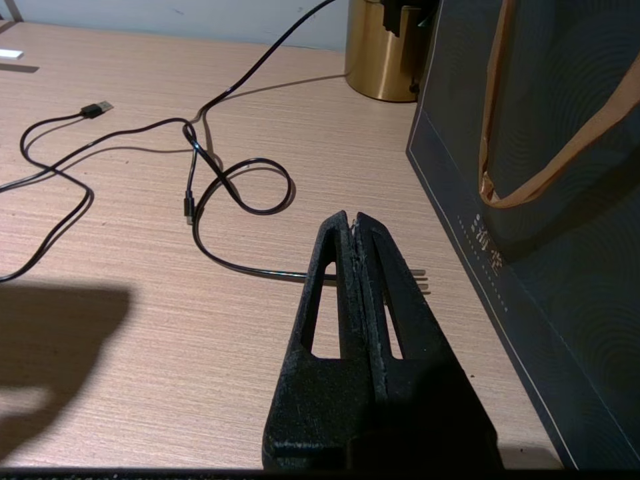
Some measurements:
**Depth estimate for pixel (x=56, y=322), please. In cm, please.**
30.7 cm

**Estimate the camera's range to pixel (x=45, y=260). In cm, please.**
34.4 cm

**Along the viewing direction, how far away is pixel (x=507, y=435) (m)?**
0.274 m

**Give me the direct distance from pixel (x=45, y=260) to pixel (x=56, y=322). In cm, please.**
6.5 cm

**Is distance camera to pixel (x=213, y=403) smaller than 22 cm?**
nope

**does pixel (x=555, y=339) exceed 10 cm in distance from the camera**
yep

